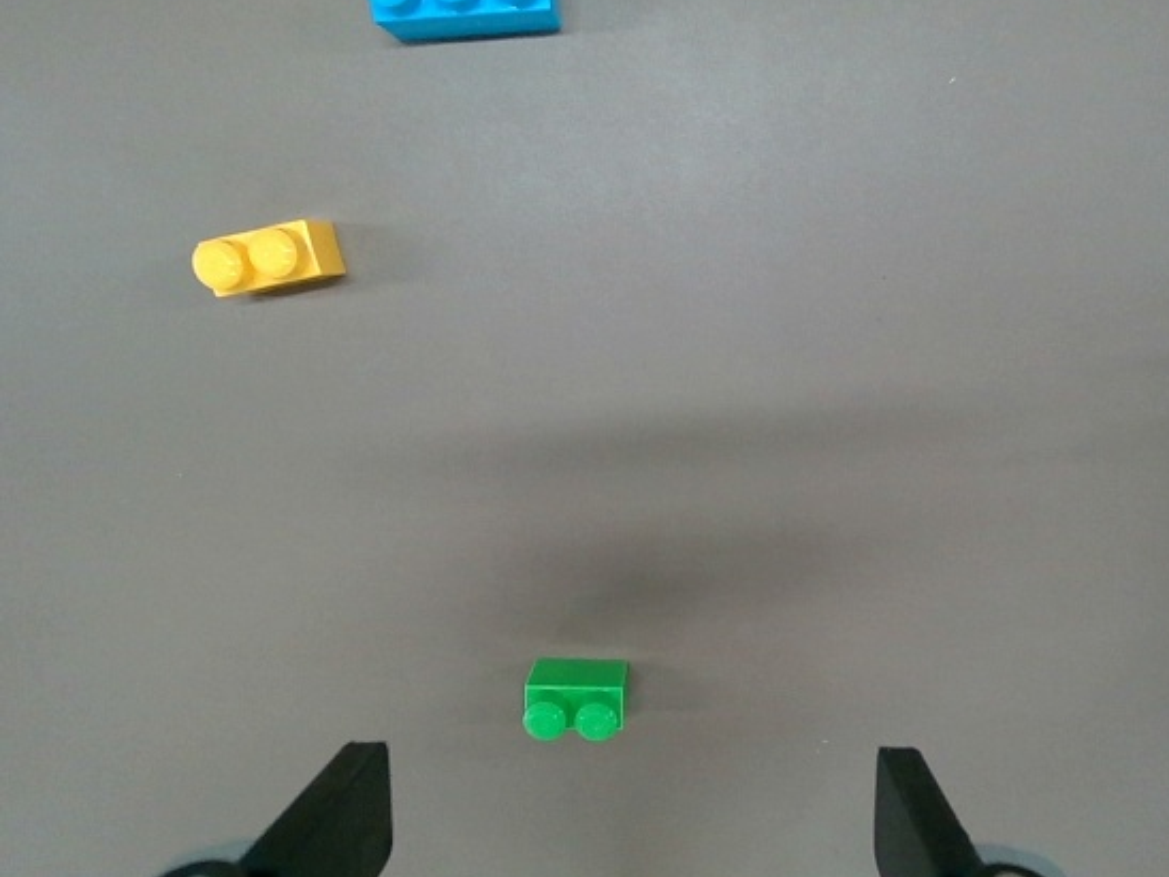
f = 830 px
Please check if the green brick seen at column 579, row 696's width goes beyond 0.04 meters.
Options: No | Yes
Yes
